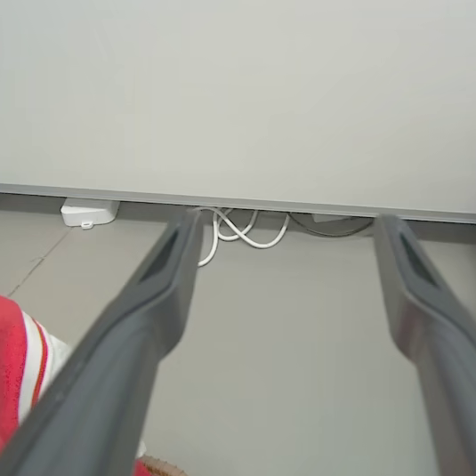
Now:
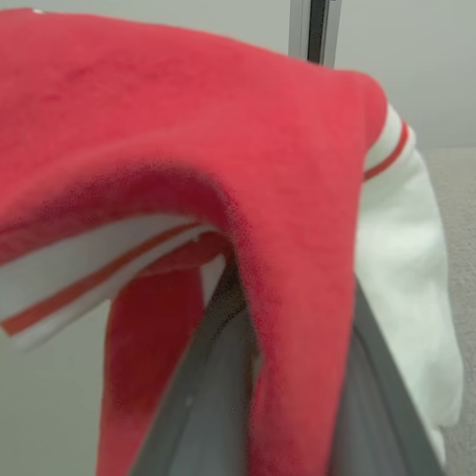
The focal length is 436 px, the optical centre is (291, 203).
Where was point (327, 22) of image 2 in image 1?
out of view
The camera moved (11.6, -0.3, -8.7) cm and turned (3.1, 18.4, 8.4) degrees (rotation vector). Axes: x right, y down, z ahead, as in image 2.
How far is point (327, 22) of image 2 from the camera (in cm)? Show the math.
Same point in image 1: out of view, so can't triangulate
Depth: about 64.8 cm
